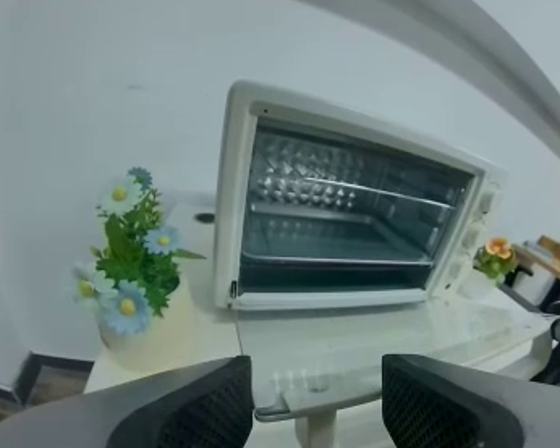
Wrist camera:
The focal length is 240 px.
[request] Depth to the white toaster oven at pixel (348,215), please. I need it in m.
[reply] roughly 0.512 m
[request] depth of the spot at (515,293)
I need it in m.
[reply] roughly 0.474 m
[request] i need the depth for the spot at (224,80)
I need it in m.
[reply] roughly 0.550 m
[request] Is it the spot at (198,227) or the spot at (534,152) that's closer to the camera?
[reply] the spot at (198,227)
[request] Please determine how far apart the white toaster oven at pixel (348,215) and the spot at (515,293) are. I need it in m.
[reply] roughly 0.534 m
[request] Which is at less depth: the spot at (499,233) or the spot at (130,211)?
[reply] the spot at (130,211)
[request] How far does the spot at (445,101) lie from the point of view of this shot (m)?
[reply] roughly 0.658 m
